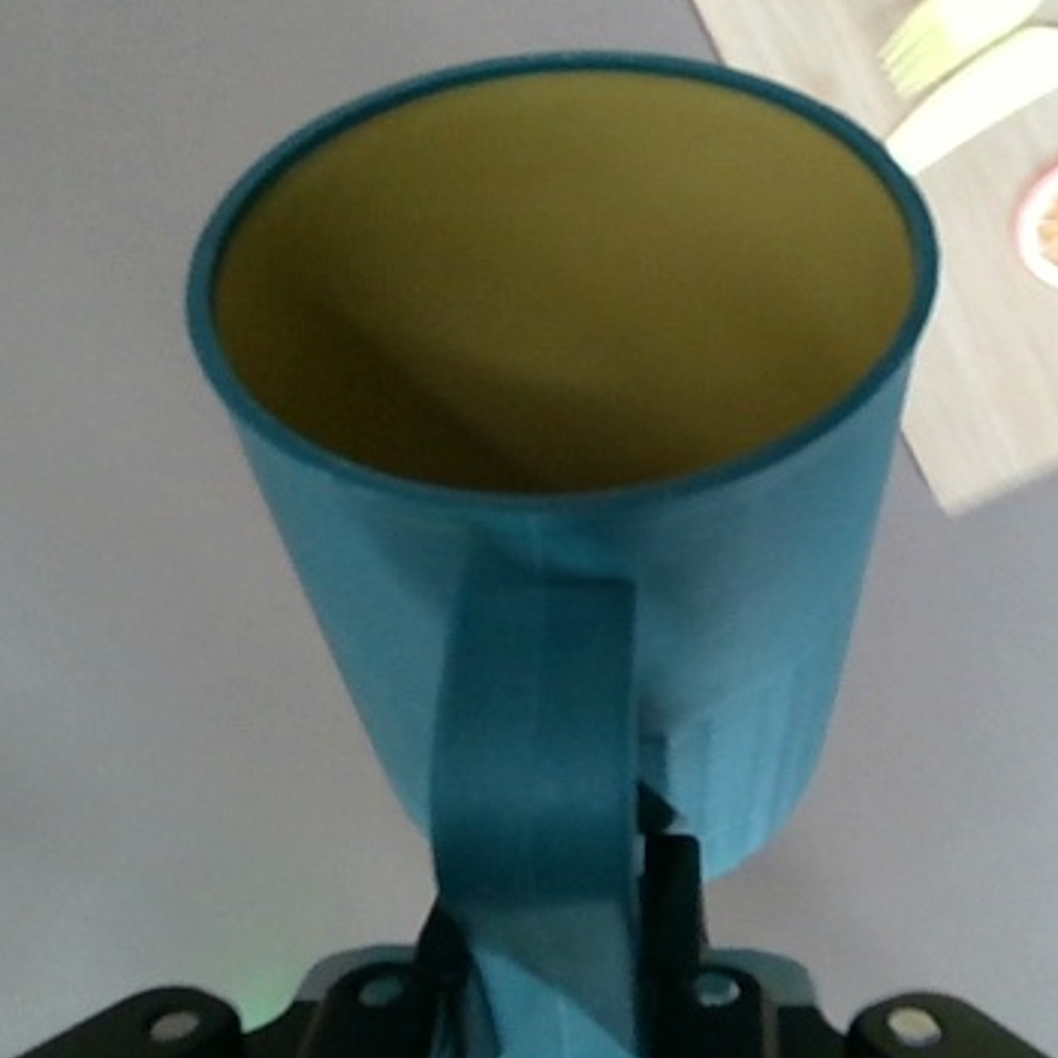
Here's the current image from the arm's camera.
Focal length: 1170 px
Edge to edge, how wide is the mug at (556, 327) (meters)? In reality, the mug at (556, 327) is 0.067 meters wide.
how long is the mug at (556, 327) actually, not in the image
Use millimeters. Measured end to end, the mug at (556, 327) is approximately 106 millimeters.
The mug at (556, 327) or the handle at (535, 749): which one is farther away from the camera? Between the handle at (535, 749) and the mug at (556, 327), the one that lies farther from the camera is the mug.
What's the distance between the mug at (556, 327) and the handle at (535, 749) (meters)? A string stretched from the mug at (556, 327) to the handle at (535, 749) would measure 0.086 meters.
